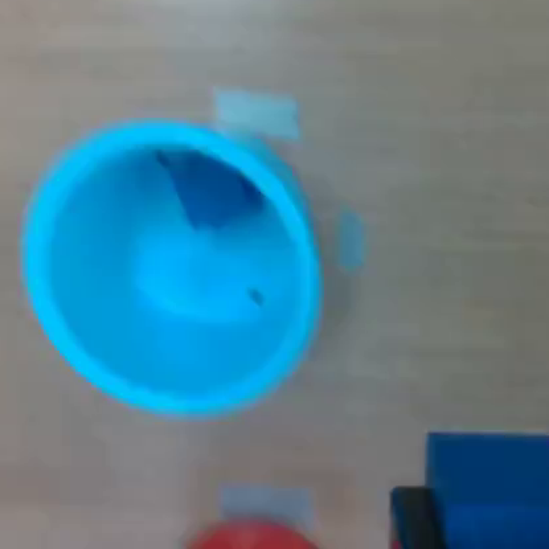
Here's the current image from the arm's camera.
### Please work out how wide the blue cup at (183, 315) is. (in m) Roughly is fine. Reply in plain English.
Measured across, the blue cup at (183, 315) comes to 0.10 meters.

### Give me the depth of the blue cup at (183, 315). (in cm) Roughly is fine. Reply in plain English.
From the lens, the blue cup at (183, 315) is about 34 centimeters away.

